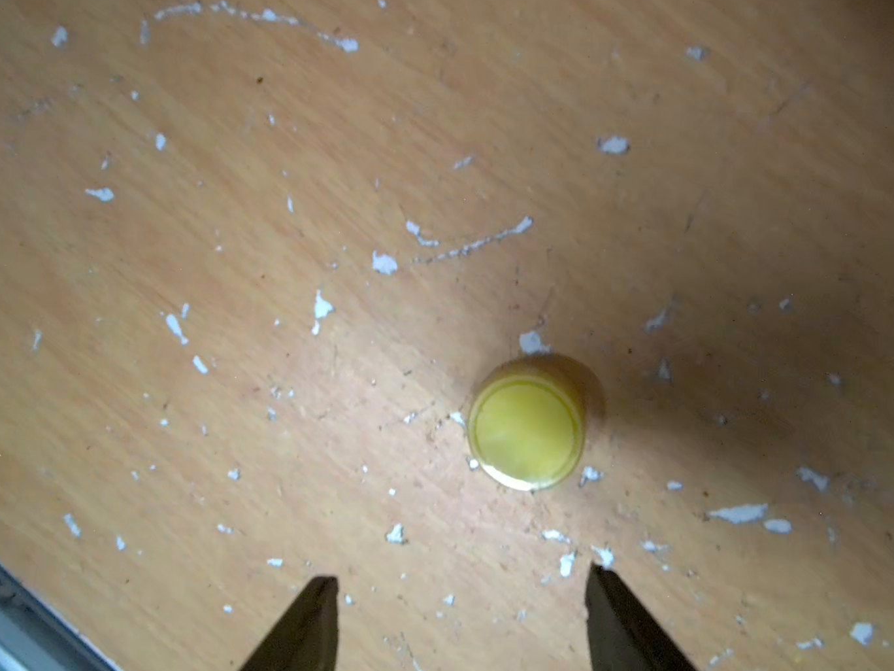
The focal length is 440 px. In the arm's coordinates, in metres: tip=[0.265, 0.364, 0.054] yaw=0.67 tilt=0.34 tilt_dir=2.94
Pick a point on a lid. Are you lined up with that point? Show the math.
Lid: pixel (527, 428)
Where the gripper would land: (486, 486)
Offset right in the image ≈ 0.012 m
Offset up in the image ≈ 0.023 m
Image right, in the arm's axes = (cos(yaw), sin(yaw)) = (cos(0.67), sin(0.67)) = (0.784, 0.621)
Image up, in the arm's axes = (-sin(yaw), cos(yaw)) = (-0.621, 0.784)
Move = offset right · image right + offset up · image up = 0.012 · (0.784, 0.621) + 0.023 · (-0.621, 0.784) = (-0.005, 0.025) m
New position = tip + move = (0.265, 0.364) + (-0.005, 0.025) = (0.260, 0.389) m
Length of the move = √((-0.005)² + 0.025²) = 0.025 m
Lined up (within 0.02 m)? 0.025 ≥ 0.02, so no
